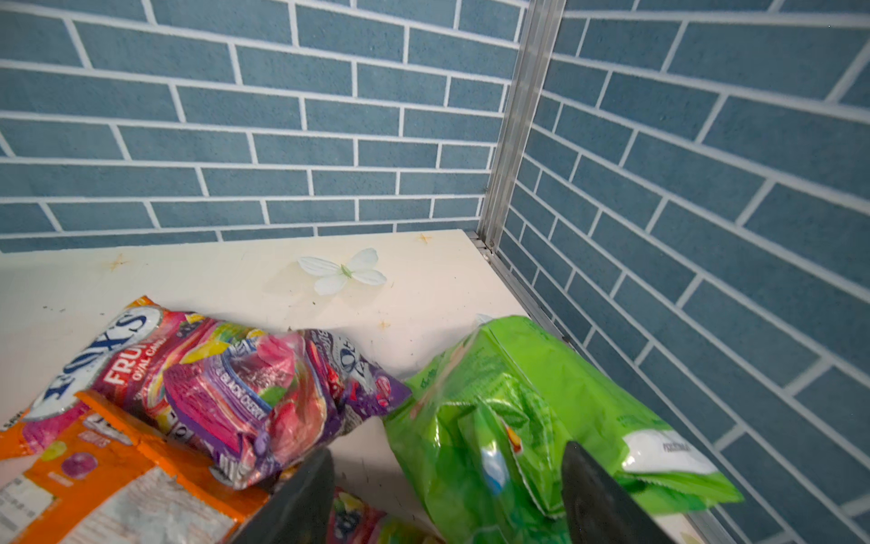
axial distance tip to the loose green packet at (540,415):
1.7 in.
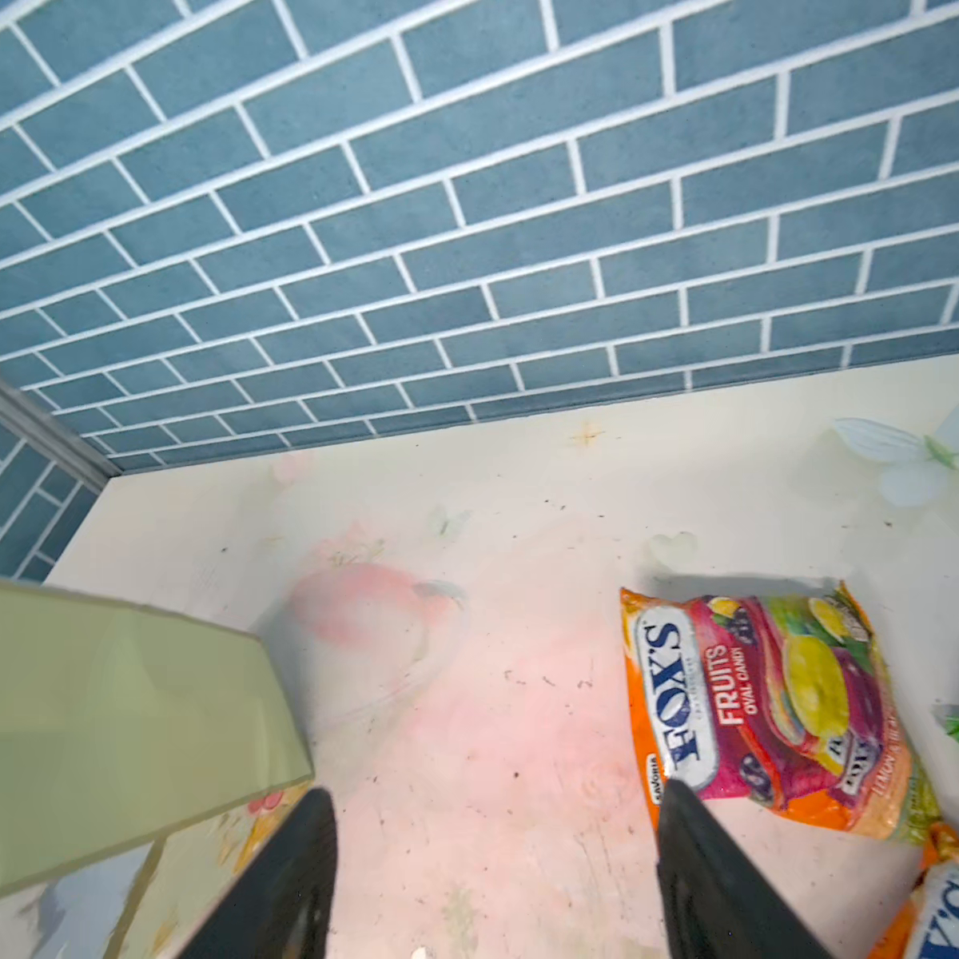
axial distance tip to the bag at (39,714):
4.1 in.
